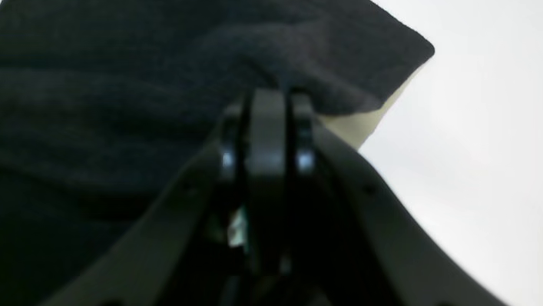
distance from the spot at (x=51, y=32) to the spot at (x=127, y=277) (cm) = 14.9
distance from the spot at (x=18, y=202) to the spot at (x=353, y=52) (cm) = 14.9
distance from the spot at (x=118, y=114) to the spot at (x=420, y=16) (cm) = 13.4
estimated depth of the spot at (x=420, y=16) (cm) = 18.2
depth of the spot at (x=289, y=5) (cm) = 17.2
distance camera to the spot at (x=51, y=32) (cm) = 17.6
